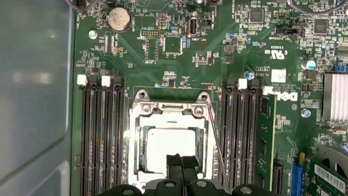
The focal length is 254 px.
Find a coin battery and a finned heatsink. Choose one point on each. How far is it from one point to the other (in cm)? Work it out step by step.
Coin battery: at (119, 18), depth ≈ 22.2 cm
Finned heatsink: at (345, 97), depth ≈ 21.8 cm
Gap across the image ≈ 20.9 cm
Depth gap = 22.2 − 21.8 = 0.4 cm
Straight-line distance = √(gap across the image² + depth gap²) = √(20.9² + 0.4²) = 20.9 cm
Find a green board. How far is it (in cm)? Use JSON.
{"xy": [172, 58], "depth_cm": 22.8}
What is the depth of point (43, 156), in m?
0.18
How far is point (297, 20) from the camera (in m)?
0.23
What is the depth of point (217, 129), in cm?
22.7
